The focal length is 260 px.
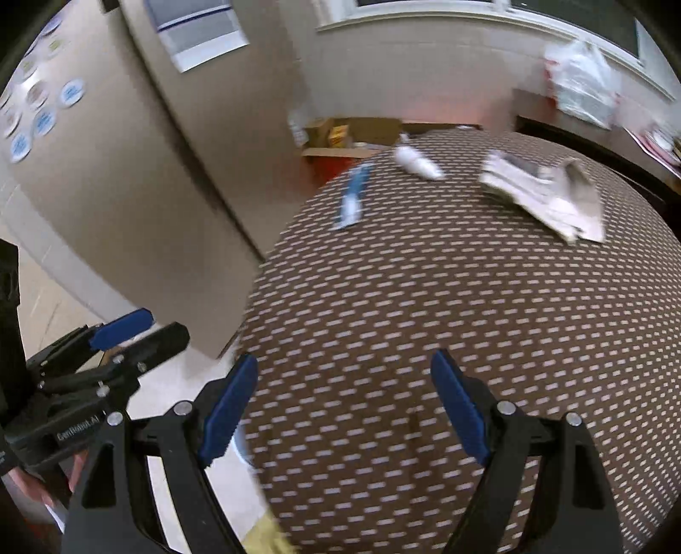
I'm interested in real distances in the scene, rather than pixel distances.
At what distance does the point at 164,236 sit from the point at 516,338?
2.799 ft

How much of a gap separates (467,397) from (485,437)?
0.062ft

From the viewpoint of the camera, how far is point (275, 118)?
0.851 meters

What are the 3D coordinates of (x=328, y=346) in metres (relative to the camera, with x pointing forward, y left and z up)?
(0.180, 0.009, -0.042)

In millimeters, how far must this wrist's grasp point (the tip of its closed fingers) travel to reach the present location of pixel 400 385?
51

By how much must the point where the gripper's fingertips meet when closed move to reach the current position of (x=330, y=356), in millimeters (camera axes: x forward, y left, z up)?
(46, 9, -12)

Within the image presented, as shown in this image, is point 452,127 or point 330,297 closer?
point 330,297

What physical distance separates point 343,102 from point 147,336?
139.6cm

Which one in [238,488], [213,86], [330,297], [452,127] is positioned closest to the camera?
[330,297]

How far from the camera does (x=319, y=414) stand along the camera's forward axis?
154 mm

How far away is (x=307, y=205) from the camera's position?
280 millimetres

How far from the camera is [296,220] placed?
10.50 inches

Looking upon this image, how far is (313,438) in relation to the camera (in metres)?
0.146

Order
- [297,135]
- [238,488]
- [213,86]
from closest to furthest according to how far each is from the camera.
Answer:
[213,86]
[238,488]
[297,135]

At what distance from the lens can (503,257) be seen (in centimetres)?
18.5

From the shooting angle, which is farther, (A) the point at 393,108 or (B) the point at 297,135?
(B) the point at 297,135

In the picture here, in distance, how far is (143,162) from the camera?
0.508m

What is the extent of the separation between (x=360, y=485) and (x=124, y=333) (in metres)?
0.202

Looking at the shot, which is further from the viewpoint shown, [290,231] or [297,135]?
[297,135]

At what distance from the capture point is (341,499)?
12.0 centimetres

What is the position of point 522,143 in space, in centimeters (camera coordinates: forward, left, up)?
(27.3, -26.2, 20.8)

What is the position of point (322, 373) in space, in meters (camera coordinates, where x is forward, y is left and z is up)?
(0.169, 0.013, -0.059)

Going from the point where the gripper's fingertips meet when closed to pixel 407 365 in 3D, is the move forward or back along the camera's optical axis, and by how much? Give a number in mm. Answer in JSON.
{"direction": "forward", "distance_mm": 31}

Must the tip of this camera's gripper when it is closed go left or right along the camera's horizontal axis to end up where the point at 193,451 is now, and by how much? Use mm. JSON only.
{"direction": "left", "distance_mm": 44}

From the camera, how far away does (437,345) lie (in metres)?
0.162

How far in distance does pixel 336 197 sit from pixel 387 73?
1.057 m

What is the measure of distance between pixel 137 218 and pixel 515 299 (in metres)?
0.832
